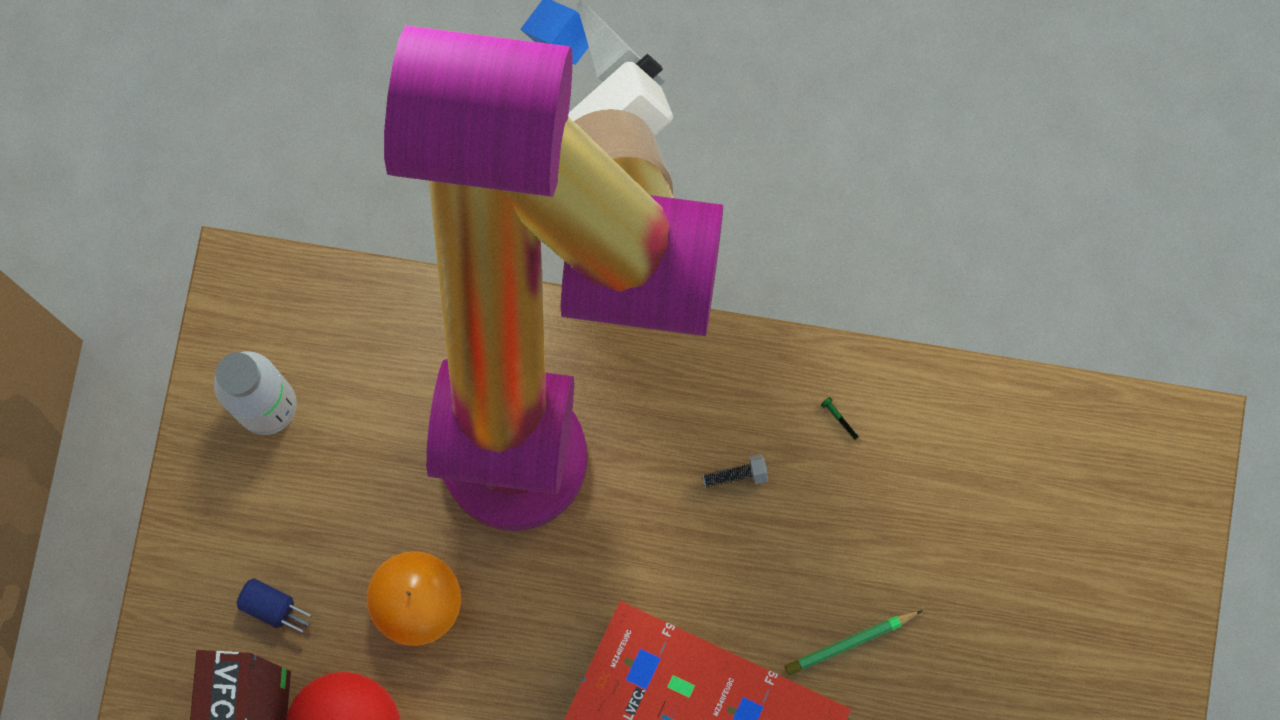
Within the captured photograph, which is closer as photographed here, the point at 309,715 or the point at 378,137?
the point at 309,715

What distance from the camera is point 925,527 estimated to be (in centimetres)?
183.0

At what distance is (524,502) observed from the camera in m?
1.803

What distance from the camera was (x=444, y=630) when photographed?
1.782 metres

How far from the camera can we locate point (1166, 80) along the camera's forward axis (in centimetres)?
261.5

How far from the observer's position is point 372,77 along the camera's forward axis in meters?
2.630

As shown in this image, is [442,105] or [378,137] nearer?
[442,105]

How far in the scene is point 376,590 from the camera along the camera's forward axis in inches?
69.81

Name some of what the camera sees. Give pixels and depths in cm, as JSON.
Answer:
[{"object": "bottle", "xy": [254, 392], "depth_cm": 174.9}]

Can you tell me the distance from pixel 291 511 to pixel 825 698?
42.2cm

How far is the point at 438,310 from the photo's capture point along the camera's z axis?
73.56 inches

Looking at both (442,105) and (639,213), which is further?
(639,213)

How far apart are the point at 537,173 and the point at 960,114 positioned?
1367 mm

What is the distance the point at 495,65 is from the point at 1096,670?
0.755 meters

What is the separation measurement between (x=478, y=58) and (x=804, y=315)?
4.242ft

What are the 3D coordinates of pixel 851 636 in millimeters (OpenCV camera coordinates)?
(156, 204, 1810)

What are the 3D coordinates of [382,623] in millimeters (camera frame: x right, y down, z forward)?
(-186, 191, 1772)

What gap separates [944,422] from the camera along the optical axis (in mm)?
1845
